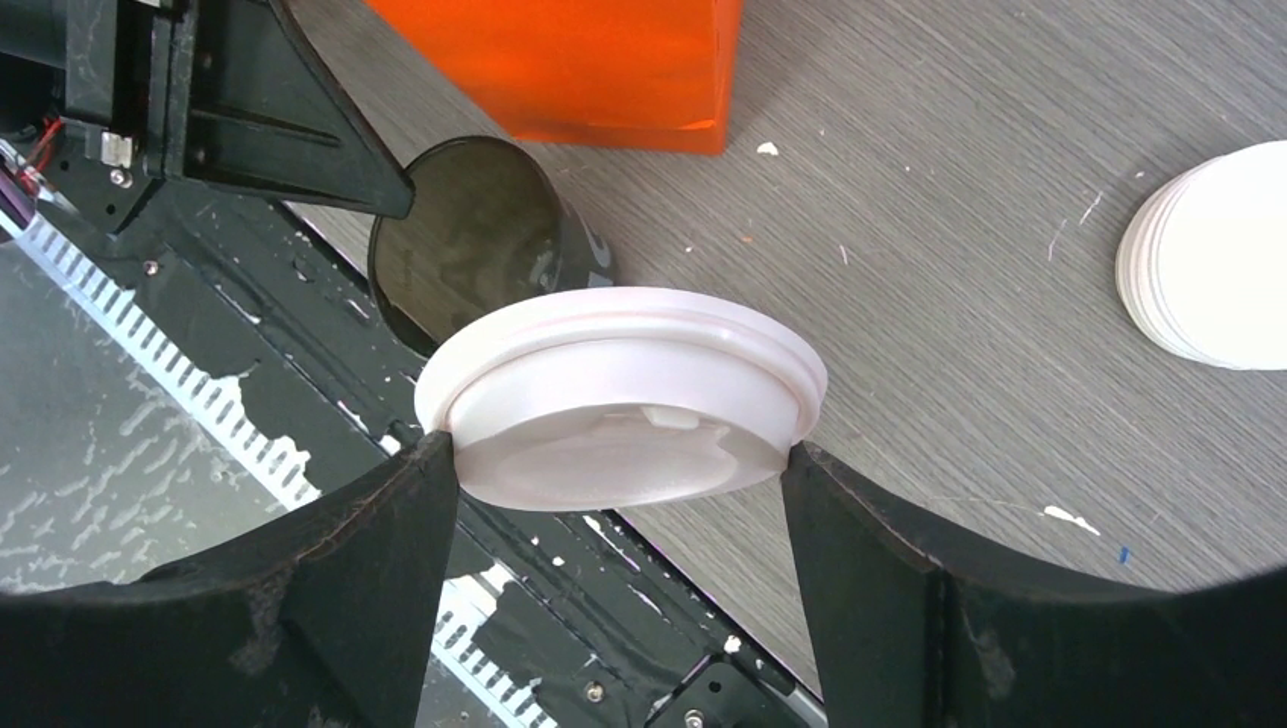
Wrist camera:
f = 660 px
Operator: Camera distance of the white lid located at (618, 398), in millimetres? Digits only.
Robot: 118
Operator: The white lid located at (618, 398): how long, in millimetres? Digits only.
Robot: 86
